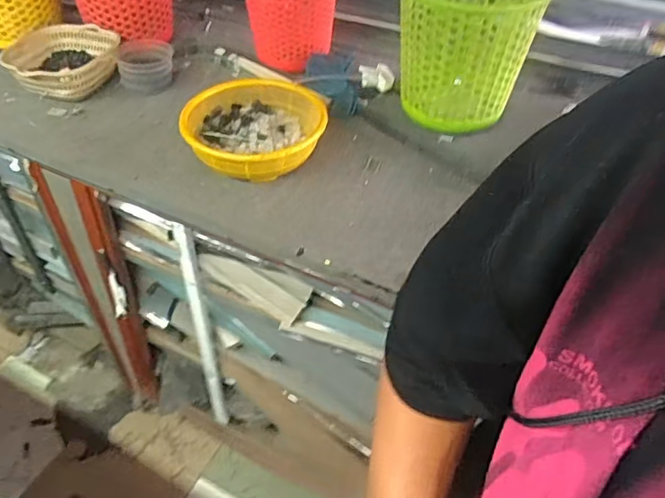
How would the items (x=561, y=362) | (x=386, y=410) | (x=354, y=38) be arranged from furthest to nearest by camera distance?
(x=354, y=38), (x=386, y=410), (x=561, y=362)

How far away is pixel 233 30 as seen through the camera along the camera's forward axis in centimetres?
129.1

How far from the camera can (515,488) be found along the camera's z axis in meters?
0.351

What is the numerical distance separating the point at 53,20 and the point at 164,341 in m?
0.770

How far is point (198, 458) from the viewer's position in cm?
160.2

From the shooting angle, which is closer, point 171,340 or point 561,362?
point 561,362

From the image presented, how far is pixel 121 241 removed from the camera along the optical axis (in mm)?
1085

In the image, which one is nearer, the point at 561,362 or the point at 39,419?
the point at 561,362

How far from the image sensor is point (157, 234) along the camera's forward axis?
1.039 meters

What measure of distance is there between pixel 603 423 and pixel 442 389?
165mm

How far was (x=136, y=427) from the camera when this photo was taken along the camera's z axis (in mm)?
1670

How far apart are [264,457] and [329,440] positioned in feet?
1.161

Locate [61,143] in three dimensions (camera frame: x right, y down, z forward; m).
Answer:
(-0.479, -0.186, 0.938)

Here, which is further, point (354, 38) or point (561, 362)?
point (354, 38)

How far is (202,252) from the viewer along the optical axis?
1014 millimetres

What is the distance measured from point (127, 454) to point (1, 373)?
55.9 cm

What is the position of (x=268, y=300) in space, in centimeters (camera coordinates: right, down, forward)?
(-11.5, 9.0, 97.9)

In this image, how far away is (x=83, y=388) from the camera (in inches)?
70.67

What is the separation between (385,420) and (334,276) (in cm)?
34.7

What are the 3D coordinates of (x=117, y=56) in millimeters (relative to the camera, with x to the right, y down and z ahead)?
(-427, -383, 1055)

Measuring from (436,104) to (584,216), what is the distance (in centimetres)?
76.6

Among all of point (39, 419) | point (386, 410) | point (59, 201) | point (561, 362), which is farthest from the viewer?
point (39, 419)

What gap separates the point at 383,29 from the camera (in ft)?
4.147
